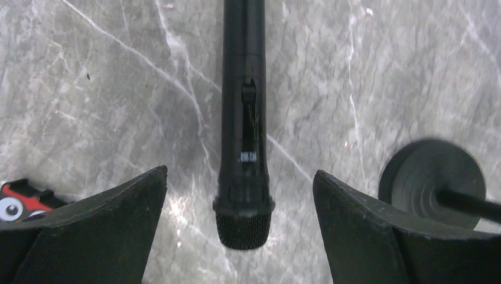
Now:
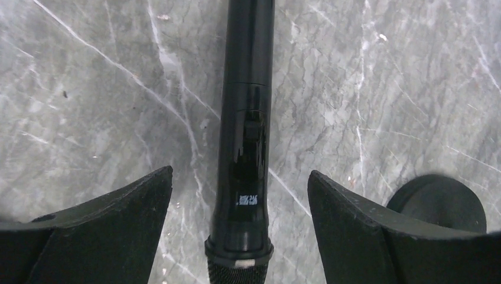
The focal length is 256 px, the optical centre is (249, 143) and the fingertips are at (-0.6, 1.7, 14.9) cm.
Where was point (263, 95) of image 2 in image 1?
[257, 64]
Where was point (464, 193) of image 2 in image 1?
[461, 156]
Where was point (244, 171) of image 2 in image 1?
[243, 131]
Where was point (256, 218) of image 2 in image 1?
[256, 172]
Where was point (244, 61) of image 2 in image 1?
[239, 35]
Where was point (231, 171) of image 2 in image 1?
[232, 132]
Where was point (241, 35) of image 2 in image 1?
[236, 13]
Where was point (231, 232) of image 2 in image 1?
[234, 186]
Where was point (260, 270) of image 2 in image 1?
[262, 220]
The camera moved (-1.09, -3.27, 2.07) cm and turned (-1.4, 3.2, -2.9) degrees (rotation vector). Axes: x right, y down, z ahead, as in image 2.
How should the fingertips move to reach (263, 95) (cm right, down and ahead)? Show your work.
Match in image 1: (257, 64)
Lens distortion: small
Corrected for the turn = (257, 64) rotated by (1.4, -3.2, 2.9) degrees = (247, 57)
Parallax in y = 57 - 95 = -38 px
Pixels from centre = 57 - 143 = -86 px
Depth = (focal length × move down - pixels from centre × move ahead) / parallax = (256 × (-3.27) - (-86) × 2.07) / (-38) = (-837.12 - (-178.02)) / (-38) = -659.1 / (-38) = 17.3 cm
Right of the camera = (x - centre x) × depth / focal length = (263 - 249) × 17.3 / 256 = 0.9 cm
Down from the camera = (y - centre y) × depth / focal length = (95 - 143) × 17.3 / 256 = -3.2 cm
Offset = (right, down, depth) - fingertips = (0.9, -3.2, 17.3) - (-0.6, 1.7, 14.9) = (1.5, -4.9, 2.4) cm
Between the fingers? no
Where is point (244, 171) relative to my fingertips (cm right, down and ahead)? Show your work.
Match in image 1: (243, 131)
Lens distortion: small
Corrected for the turn = (243, 131) rotated by (1.4, -3.2, 2.9) degrees = (229, 124)
Parallax in y = 124 - 171 = -47 px
Pixels from centre = 124 - 143 = -19 px
Depth = (focal length × move down - pixels from centre × move ahead) / parallax = (256 × (-3.27) - (-19) × 2.07) / (-47) = (-837.12 - (-39.33)) / (-47) = -797.79 / (-47) = 17.0 cm
Right of the camera = (x - centre x) × depth / focal length = (244 - 249) × 17.0 / 256 = -0.3 cm
Down from the camera = (y - centre y) × depth / focal length = (171 - 143) × 17.0 / 256 = 1.9 cm
Offset = (right, down, depth) - fingertips = (-0.3, 1.9, 17.0) - (-0.6, 1.7, 14.9) = (0.3, 0.2, 2.1) cm
Between the fingers? maybe
